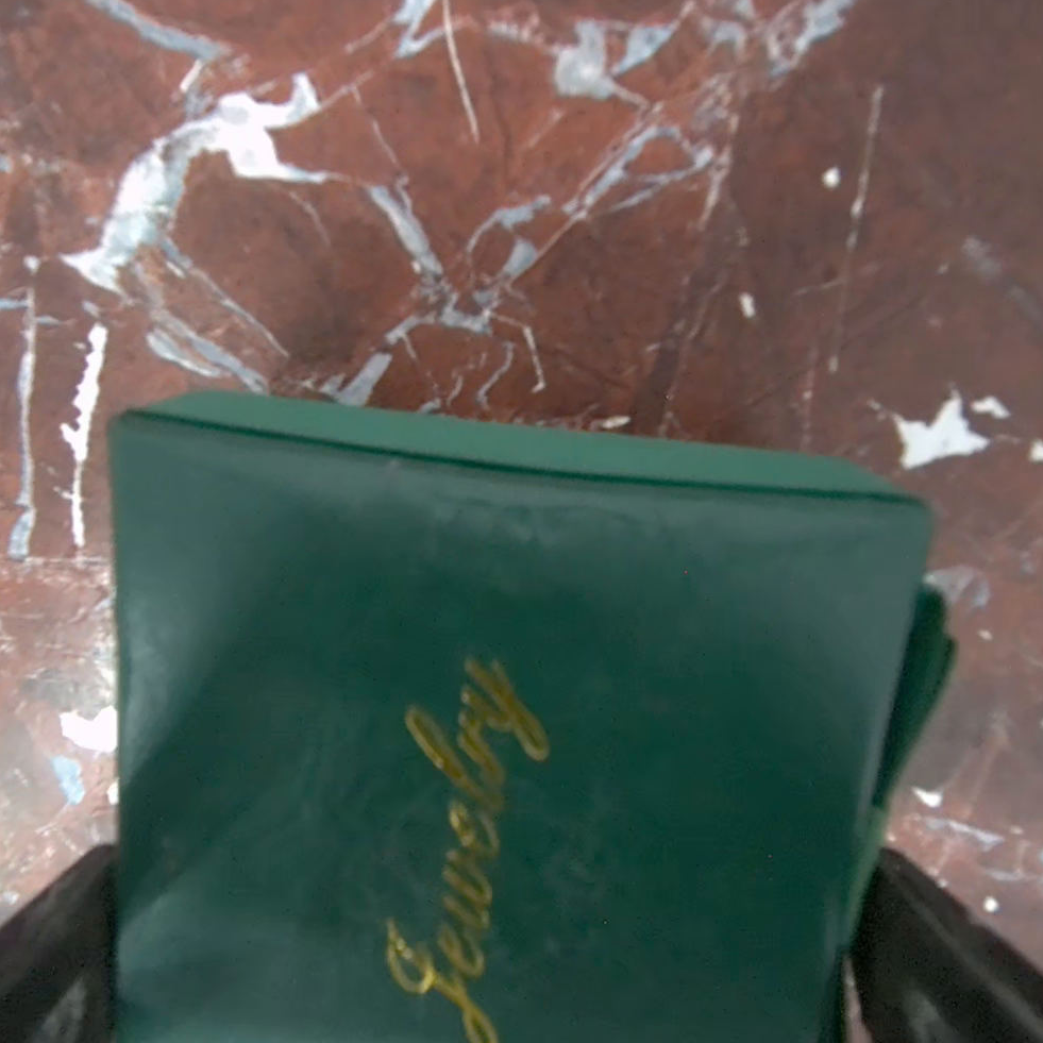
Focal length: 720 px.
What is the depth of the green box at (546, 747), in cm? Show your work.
True span ≈ 8.5 cm
Opposite edges: (120, 747), (910, 747)
Apparent span = 910 - 120 = 790 px
Distance from the camera = focal length * true span / apparent span = 720 * 8.5 / 790 = 7.7 cm
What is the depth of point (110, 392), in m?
0.109
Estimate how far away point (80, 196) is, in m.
0.104
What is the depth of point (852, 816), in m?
0.075
